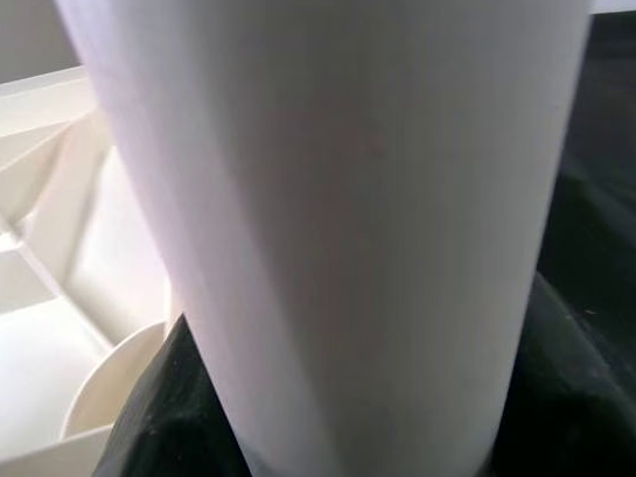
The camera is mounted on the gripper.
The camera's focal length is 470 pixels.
> How far does the camera sit from point x=163, y=90? (in millimetres) Leave out the unit.
48
> What's the range from the camera to point x=299, y=132? (in millimetres) Leave out the unit.
47
> In this picture, how far from the camera is point x=167, y=70? (in millimetres) Leave out the unit.
47
> How far back from the lens is point x=322, y=98? (in millimetres) Leave out the unit.
46
> Tell me the distance from the viewpoint to point x=295, y=268. (in millimetres) Leave out the unit.
54
